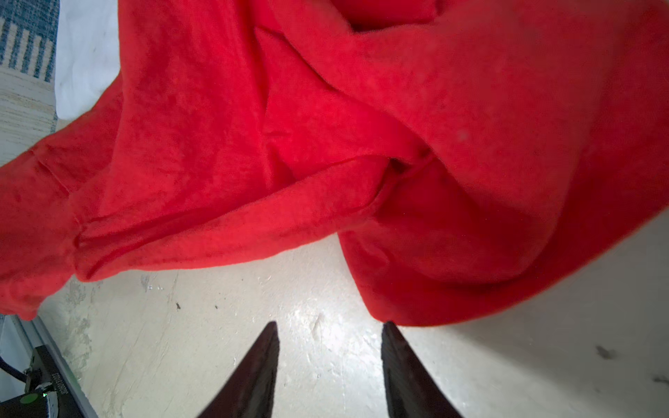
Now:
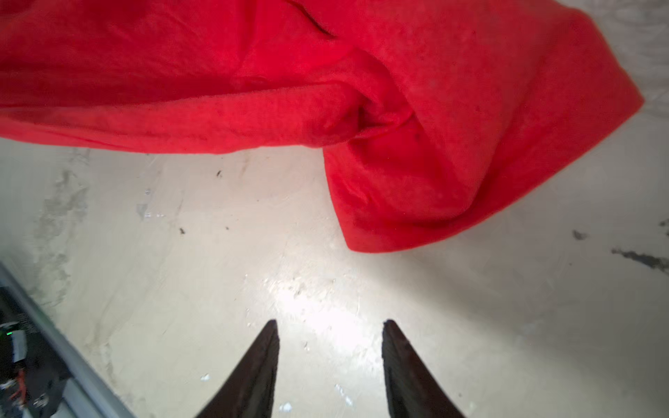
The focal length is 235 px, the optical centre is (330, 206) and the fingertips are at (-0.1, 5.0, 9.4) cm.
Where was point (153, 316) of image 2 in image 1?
[157, 390]
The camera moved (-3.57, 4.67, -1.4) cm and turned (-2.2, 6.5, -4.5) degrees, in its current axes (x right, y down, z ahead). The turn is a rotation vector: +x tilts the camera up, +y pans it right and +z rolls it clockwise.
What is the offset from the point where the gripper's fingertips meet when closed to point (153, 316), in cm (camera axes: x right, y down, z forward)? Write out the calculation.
In image 1: (157, 390)
Lens distortion: small
Corrected for the turn = (157, 390) rotated by (2.2, -6.5, 4.5) degrees = (103, 377)
Parallax in y = 377 - 316 = 61 px
Pixels from centre = 377 - 206 = 171 px
Depth = (focal length * move down - pixels from centre * move ahead) / parallax = (235 * 4.67 - 171 * (-1.4)) / 61 = (1097.45 - (-239.4)) / 61 = 1336.85 / 61 = 21.9 cm
Right of the camera ≈ -16.5 cm
Down from the camera ≈ 9.6 cm
From the fingertips = (right, down, depth) - fingertips = (-16.5, 9.6, 21.9) - (-0.1, 5.0, 9.4) = (-16.4, 4.6, 12.5) cm
Would the fingertips close on that exact spot? no
